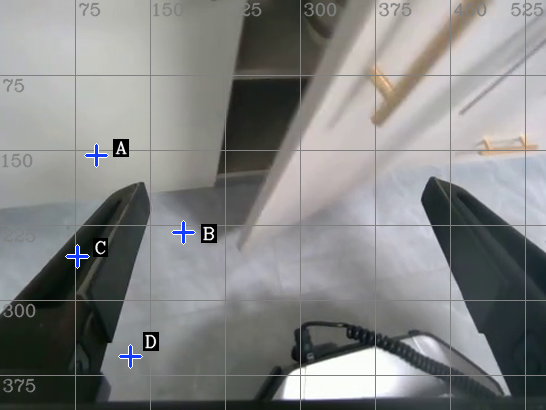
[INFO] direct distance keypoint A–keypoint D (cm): 37.1
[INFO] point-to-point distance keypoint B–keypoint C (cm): 66.3
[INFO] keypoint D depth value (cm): 66.7
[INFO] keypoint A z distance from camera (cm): 53.6
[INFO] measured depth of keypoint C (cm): 9.7
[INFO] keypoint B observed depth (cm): 74.7
